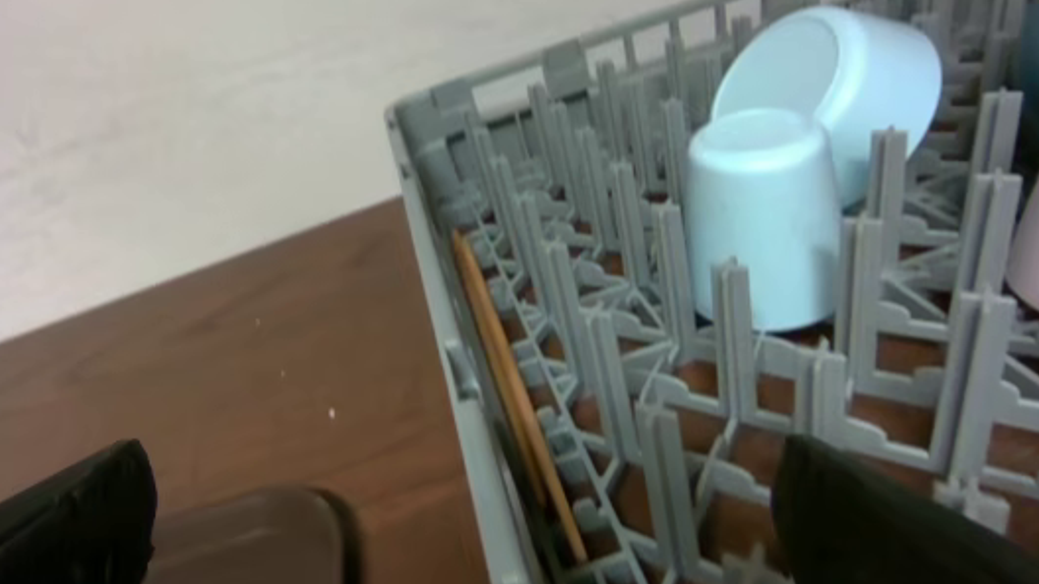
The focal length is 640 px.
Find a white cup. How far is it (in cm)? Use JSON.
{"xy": [841, 65], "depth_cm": 31.2}
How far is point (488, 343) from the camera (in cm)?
34.4
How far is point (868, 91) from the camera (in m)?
0.30
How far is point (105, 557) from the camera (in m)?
0.08
